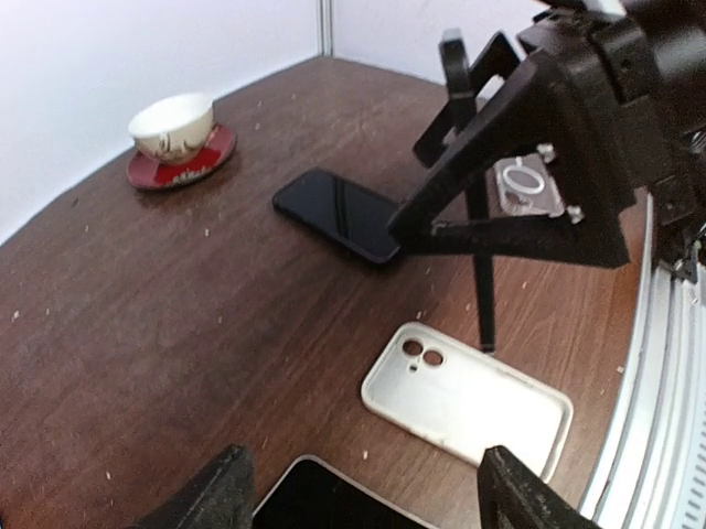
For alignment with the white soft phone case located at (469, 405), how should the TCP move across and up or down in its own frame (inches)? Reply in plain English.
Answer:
It's 3.0 inches right and 4.0 inches down in the gripper's frame.
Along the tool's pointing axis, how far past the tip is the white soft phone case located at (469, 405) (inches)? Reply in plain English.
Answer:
About 5.1 inches.
